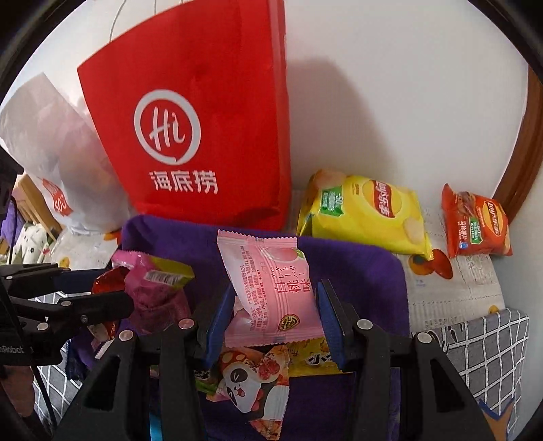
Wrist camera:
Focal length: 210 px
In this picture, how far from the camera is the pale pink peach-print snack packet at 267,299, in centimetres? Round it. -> 10 centimetres
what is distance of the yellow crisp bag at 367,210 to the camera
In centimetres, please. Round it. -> 24 centimetres
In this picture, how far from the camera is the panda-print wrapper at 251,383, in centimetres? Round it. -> 11 centimetres
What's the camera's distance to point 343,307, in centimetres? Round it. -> 9 centimetres
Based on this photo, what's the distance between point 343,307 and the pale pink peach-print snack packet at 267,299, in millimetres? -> 36 millimetres
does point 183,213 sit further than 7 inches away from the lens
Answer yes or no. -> Yes
